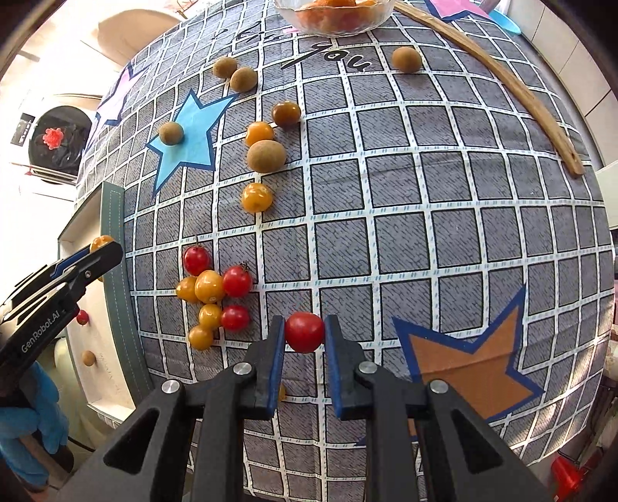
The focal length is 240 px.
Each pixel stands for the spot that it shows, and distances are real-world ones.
- What distance separates the point at (287,418) from the point at (205,221)? Tell me briefly.
- Best guess: 173 millimeters.
- closest to cam between the point at (171,138) and the point at (287,418)? Tell me briefly.
- That would be the point at (287,418).
- Am I right that the point at (367,366) is closer to the camera than the point at (443,89), or not? Return a boolean.
- true
- Estimate the camera's range to the point at (341,82). Tell me briefly.
- Estimated at 155 millimeters.
- Please report the distance between the lens and the point at (301,63). Tell me briefly.
- Looks like 168 millimeters.
- How far away from the viewer does the point at (205,221) sit? Tell me briefly.
- That's 183 millimeters.
